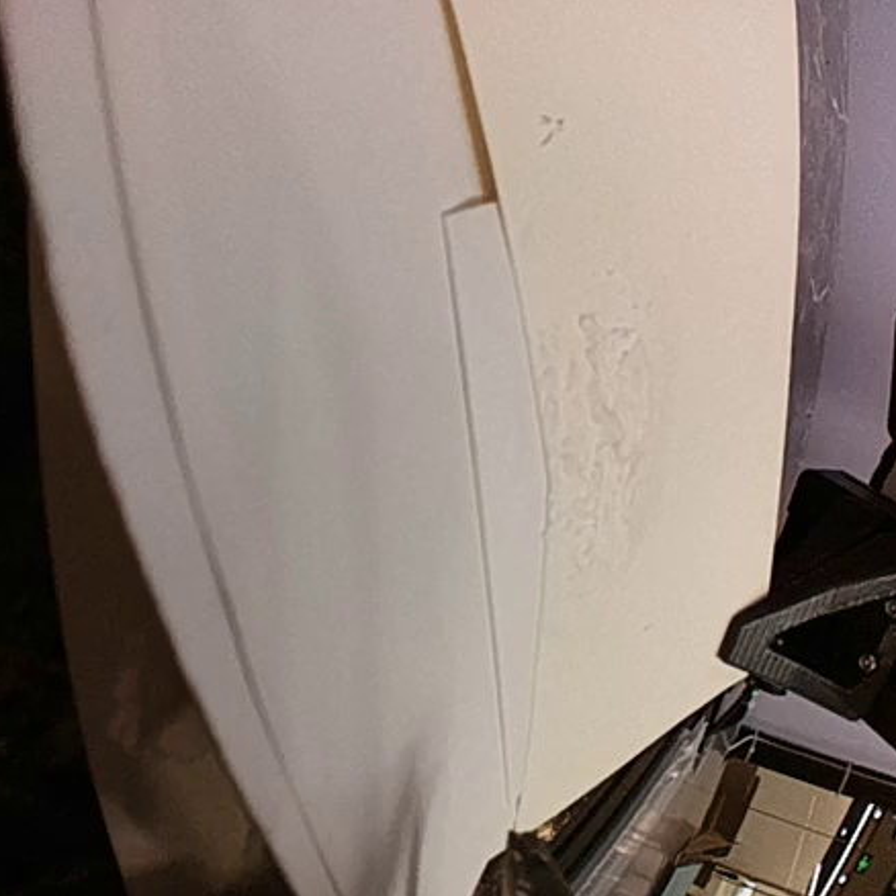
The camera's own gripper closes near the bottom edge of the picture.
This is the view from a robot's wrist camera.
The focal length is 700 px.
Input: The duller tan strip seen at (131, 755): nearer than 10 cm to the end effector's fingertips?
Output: yes
